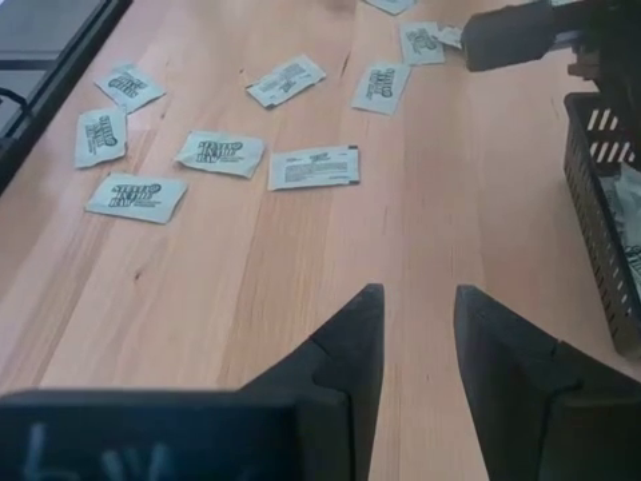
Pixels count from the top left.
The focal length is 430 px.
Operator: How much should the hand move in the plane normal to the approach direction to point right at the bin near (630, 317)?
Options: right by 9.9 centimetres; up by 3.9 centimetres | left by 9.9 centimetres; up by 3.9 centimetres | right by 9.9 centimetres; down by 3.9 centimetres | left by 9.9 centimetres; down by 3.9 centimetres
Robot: right by 9.9 centimetres; down by 3.9 centimetres
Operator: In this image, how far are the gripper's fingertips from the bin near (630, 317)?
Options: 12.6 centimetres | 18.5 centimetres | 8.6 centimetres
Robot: 12.6 centimetres
